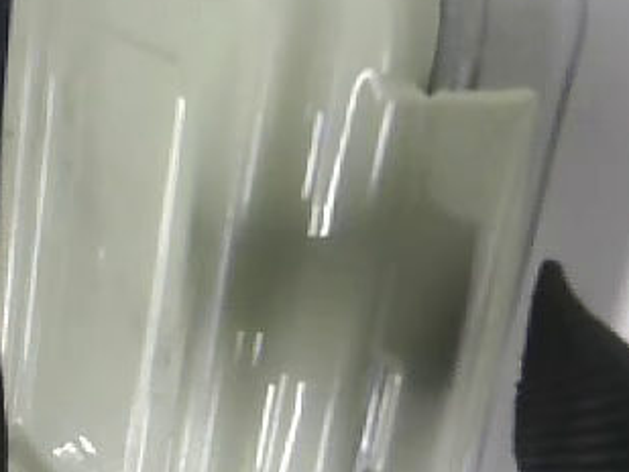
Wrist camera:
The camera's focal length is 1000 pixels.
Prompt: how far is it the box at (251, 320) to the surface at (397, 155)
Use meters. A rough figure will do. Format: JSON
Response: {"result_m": 0.03}

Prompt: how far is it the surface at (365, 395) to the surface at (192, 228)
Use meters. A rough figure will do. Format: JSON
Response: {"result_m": 0.03}

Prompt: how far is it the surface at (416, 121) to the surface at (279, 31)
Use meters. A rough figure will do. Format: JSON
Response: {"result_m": 0.02}

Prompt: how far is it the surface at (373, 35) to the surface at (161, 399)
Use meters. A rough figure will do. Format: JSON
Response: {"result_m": 0.07}

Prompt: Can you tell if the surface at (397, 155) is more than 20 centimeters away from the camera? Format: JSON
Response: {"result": false}

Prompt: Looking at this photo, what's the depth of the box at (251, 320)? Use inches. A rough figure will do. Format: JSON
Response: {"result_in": 5}

